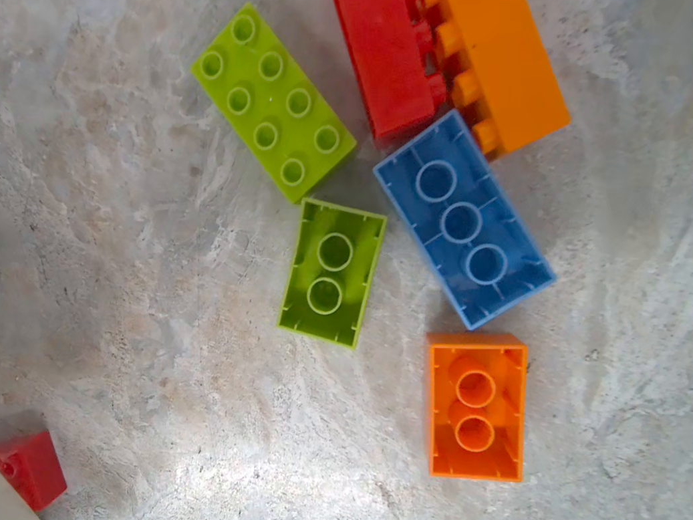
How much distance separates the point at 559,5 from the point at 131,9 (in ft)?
0.56

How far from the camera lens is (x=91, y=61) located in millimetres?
196

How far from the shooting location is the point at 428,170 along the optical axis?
169mm

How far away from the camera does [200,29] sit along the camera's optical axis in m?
0.19

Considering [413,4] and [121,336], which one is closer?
[413,4]

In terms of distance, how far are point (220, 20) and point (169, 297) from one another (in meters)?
0.11

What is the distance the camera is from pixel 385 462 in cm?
19.8

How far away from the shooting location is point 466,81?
15.7cm

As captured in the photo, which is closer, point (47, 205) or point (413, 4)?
point (413, 4)

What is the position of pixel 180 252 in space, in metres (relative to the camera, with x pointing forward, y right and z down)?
(0.197, -0.077, -0.003)

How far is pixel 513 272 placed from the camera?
0.17 meters

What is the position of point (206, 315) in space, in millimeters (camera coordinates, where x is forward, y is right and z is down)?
(198, -65, 25)

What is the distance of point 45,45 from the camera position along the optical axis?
198mm

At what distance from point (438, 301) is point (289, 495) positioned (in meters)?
0.11

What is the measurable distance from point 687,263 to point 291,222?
5.71 inches

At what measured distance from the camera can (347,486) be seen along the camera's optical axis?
0.20 metres

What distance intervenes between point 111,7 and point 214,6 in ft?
0.16

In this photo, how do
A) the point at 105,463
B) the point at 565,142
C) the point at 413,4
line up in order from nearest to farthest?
the point at 413,4 → the point at 565,142 → the point at 105,463

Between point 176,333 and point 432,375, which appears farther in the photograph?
point 176,333

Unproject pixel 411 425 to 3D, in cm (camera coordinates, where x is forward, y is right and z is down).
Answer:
(19.6, 2.6, 6.7)

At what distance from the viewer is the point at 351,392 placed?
0.20 metres

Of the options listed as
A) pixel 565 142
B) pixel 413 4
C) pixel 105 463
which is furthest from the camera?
pixel 105 463

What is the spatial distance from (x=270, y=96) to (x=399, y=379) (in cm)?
11.9
